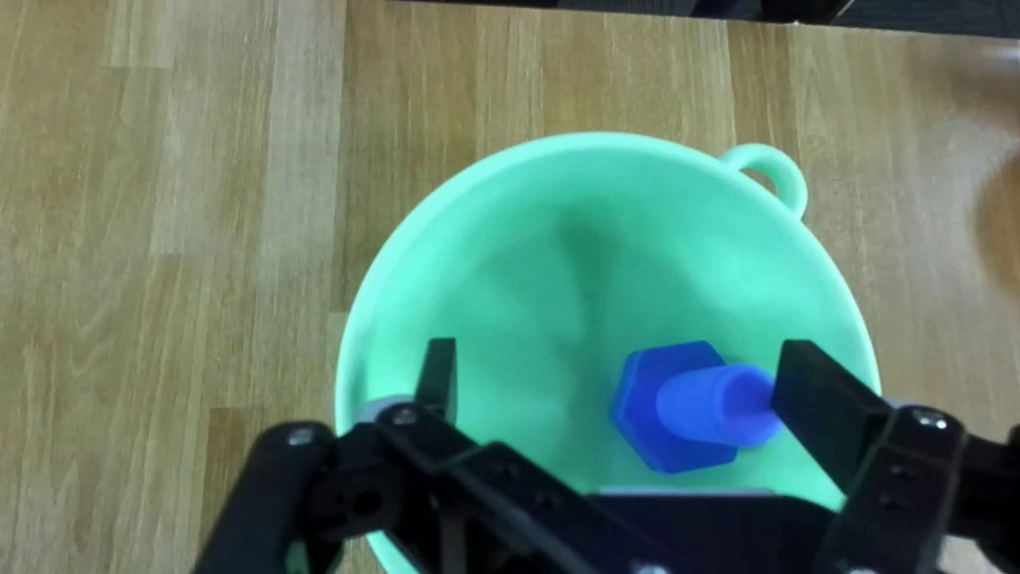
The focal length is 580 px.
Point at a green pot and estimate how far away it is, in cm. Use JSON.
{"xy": [600, 248], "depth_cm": 22.7}
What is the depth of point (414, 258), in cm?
17.4
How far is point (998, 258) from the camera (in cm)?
24.2
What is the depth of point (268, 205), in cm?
22.1
